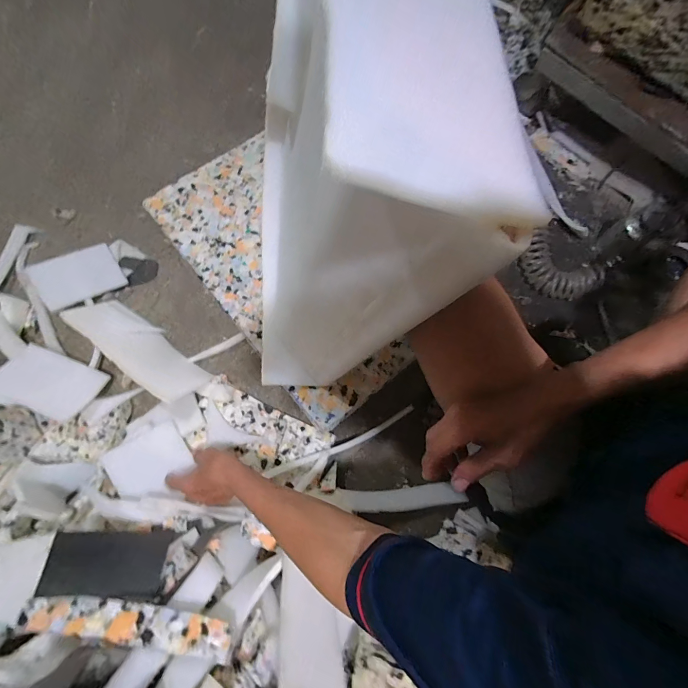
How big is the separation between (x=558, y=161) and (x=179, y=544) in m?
1.172

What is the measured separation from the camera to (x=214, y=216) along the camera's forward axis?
30.11 inches

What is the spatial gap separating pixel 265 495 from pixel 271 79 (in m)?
0.640

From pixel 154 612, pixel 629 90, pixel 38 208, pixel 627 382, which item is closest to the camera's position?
pixel 627 382

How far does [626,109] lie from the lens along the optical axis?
2.314 ft

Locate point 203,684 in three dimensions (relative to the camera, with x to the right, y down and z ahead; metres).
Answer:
(-0.161, 0.393, 0.385)

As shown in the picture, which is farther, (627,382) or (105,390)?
(105,390)

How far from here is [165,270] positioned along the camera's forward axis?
752 mm

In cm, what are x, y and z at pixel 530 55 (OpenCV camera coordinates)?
(54.6, -84.2, 97.6)

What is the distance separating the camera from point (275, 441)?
1.972 ft

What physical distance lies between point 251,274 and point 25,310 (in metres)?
0.478

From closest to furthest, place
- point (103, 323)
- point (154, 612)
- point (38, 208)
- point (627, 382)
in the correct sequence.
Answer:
1. point (627, 382)
2. point (154, 612)
3. point (103, 323)
4. point (38, 208)

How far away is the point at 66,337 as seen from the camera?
0.702 m

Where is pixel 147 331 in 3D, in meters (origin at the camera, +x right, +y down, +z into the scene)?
(-0.396, -0.024, 0.672)

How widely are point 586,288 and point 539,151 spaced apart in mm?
406

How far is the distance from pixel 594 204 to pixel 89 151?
4.194 feet

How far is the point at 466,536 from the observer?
53.1 centimetres

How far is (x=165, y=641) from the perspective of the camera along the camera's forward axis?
386 millimetres

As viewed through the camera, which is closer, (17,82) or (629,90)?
(629,90)

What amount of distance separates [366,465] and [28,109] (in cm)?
121.7

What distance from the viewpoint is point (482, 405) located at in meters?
0.336

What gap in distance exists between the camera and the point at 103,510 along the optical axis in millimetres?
476

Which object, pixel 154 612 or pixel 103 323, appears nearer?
pixel 154 612
